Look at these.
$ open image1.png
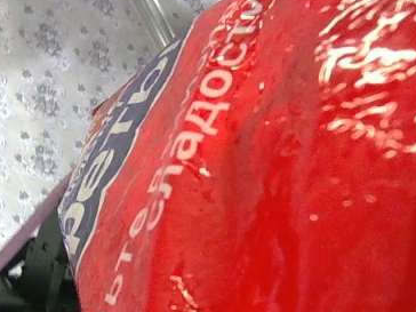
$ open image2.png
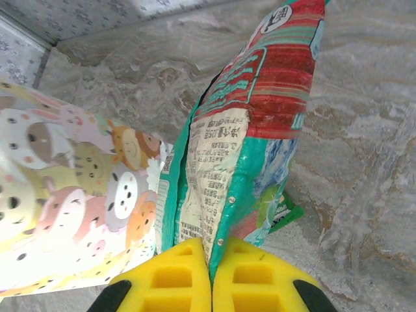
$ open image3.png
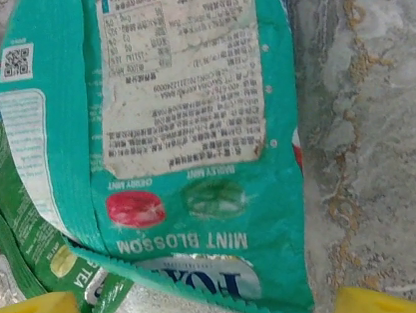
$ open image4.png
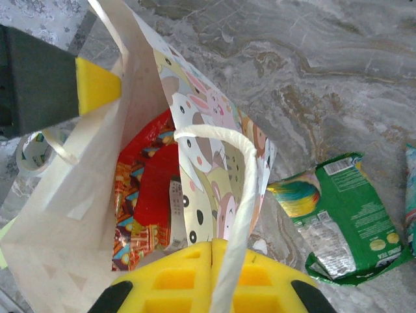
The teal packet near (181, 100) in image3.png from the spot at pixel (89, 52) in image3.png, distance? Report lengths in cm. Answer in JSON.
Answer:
{"estimate_cm": 3.4}
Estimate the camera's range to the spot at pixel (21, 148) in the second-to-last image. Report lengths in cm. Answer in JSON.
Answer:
{"estimate_cm": 12.2}
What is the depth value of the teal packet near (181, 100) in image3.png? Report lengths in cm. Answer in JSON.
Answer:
{"estimate_cm": 11.0}
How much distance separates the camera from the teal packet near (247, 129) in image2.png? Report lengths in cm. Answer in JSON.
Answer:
{"estimate_cm": 7.6}
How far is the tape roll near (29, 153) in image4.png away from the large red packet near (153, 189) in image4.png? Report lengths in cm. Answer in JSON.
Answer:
{"estimate_cm": 41.2}
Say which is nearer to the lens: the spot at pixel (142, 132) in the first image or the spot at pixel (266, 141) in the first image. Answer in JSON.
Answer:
{"estimate": "spot at pixel (266, 141) in the first image"}
